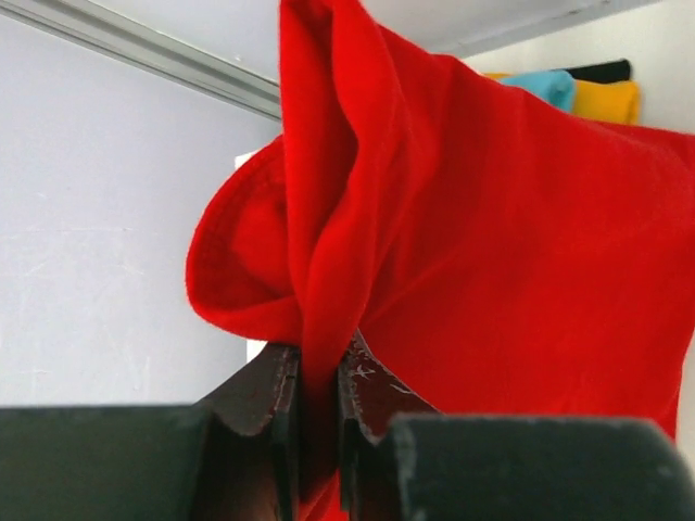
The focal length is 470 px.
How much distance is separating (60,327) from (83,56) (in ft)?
0.819

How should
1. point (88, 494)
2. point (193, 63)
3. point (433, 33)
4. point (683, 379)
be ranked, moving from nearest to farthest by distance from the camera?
1. point (88, 494)
2. point (683, 379)
3. point (433, 33)
4. point (193, 63)

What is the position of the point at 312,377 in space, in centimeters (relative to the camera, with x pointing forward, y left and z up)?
(9.7, 0.7, -2.4)

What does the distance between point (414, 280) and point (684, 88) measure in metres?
0.230

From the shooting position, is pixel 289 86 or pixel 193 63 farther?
pixel 193 63

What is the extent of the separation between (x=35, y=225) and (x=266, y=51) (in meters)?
0.271

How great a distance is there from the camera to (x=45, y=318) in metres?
0.409

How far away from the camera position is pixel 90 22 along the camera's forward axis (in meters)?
0.402

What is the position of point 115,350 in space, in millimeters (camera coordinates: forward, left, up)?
(454, 232, -90)

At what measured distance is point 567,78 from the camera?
0.269m

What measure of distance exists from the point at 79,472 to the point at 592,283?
8.37 inches

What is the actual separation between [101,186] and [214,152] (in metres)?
0.127

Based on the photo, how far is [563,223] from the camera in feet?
0.622

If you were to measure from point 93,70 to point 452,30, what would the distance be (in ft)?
1.056

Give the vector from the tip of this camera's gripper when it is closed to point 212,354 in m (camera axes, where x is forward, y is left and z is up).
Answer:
(0.379, 0.147, -0.088)

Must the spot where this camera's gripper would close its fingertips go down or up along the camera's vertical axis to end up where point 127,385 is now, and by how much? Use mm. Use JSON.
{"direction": "down", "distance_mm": 108}

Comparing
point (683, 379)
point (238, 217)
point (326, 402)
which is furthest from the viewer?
point (683, 379)

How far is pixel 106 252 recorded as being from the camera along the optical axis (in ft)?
1.450

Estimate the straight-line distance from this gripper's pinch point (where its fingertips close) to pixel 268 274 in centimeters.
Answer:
3.1

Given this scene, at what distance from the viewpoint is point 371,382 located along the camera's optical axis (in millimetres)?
90

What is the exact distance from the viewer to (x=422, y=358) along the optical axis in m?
0.156

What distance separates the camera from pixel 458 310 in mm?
163

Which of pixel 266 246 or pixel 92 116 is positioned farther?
pixel 92 116

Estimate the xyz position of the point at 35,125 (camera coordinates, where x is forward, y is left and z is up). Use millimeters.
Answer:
(393, 272, 118)

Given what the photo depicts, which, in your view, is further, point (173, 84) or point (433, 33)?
point (173, 84)

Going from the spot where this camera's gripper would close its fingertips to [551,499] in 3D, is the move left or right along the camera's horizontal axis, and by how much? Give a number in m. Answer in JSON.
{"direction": "right", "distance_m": 0.022}

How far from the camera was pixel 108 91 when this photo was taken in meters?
0.431
